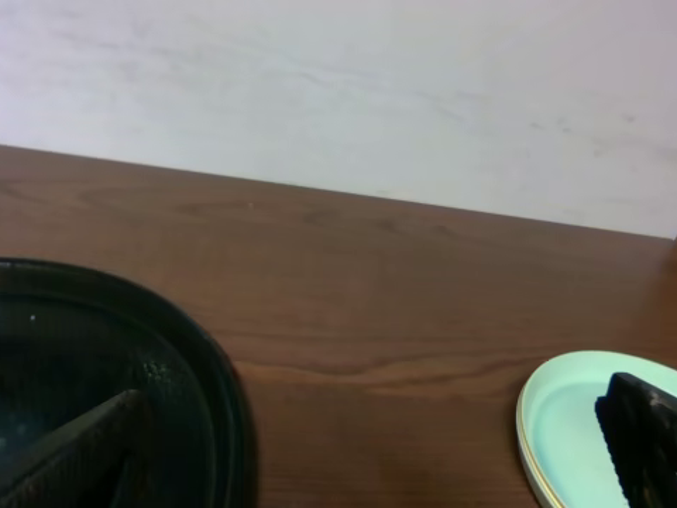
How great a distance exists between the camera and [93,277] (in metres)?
0.354

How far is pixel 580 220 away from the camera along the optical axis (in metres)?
0.640

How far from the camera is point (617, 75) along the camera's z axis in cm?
54.0

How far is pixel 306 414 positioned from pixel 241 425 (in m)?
0.046

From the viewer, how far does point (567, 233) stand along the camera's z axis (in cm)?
61.0

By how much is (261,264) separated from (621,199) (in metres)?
0.517

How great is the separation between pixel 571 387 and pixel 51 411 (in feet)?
1.142

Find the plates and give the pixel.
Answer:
(573,409)

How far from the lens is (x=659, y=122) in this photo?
1.869ft

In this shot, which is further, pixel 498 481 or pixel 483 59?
pixel 483 59

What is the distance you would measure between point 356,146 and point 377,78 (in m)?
0.085

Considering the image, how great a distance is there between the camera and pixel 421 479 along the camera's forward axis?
0.270 meters

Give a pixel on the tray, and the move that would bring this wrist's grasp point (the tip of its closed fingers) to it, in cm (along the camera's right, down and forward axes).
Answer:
(58, 325), offset (-19.9, 1.5, 23.3)

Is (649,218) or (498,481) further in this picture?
(649,218)

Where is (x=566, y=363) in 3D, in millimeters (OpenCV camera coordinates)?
(174, 84, 339)

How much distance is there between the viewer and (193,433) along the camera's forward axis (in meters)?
0.272

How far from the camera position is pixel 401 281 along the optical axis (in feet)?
1.472

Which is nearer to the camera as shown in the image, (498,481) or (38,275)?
(498,481)

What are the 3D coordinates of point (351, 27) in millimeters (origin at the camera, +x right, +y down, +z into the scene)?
(16, -253, 509)
